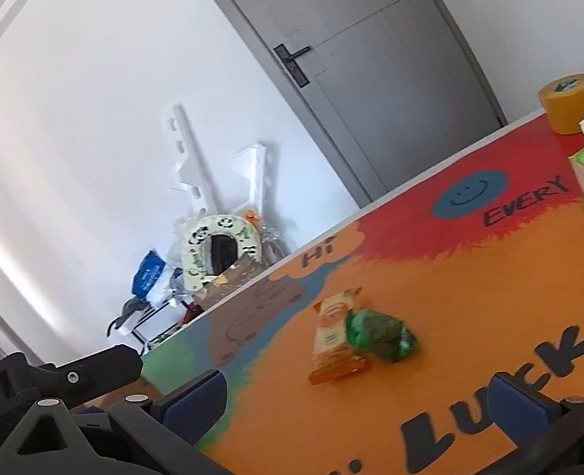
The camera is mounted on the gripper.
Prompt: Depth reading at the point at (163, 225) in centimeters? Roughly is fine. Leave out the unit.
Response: 211

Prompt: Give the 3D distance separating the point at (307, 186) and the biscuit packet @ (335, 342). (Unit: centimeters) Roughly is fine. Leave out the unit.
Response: 170

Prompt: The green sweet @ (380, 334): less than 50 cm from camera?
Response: yep

